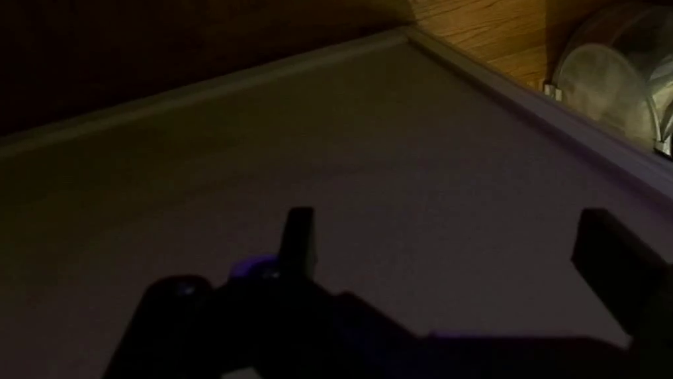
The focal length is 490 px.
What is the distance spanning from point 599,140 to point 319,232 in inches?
14.87

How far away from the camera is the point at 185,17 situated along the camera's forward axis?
1205 millimetres

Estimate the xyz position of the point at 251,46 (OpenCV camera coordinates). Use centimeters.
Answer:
(-22.0, -37.2, 126.6)

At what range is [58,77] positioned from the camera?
1220 millimetres

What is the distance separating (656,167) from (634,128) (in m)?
0.764

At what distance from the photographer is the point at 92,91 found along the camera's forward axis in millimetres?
1249

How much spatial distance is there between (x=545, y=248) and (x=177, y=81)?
1.059 m

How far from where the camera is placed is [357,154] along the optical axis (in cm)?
76.6

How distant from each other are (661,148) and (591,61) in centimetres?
31.1

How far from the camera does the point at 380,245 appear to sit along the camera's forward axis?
559 mm

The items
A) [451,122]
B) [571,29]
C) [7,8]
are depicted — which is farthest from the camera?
[571,29]

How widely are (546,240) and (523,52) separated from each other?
107.9cm

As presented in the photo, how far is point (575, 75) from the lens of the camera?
1.361 m

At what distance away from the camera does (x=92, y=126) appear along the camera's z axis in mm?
1176

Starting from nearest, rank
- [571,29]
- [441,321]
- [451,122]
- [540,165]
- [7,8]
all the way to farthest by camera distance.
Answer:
[441,321] → [540,165] → [451,122] → [7,8] → [571,29]

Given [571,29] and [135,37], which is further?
[571,29]

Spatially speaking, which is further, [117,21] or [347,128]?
[117,21]

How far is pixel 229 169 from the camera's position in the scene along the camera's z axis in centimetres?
82.4

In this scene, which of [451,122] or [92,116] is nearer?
[451,122]

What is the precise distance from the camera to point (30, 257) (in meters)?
0.725

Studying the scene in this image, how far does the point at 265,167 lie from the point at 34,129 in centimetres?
74.6

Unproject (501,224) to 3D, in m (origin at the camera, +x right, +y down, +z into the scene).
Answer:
(0.185, 0.040, 0.539)

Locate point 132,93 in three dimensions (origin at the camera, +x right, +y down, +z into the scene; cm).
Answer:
(-52.2, -24.7, 126.8)
